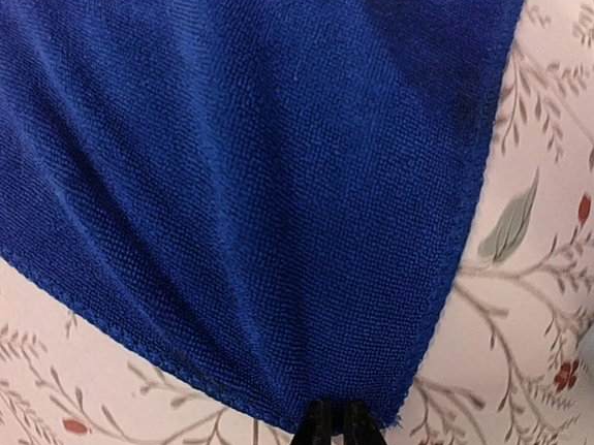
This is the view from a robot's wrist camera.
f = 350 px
To bring the tool in line with the blue towel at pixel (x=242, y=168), nudge it left.
The left/right displacement of the floral cloth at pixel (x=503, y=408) relative to the tool tip is 5.9cm to the right.
The up/down move of the end effector in its own frame that lines it up with the floral cloth is 1.3cm down.
For the fingertips to be even with the blue towel, the arm must advance 1.6cm.
In my own camera frame, to point at the blue towel I have to go up.
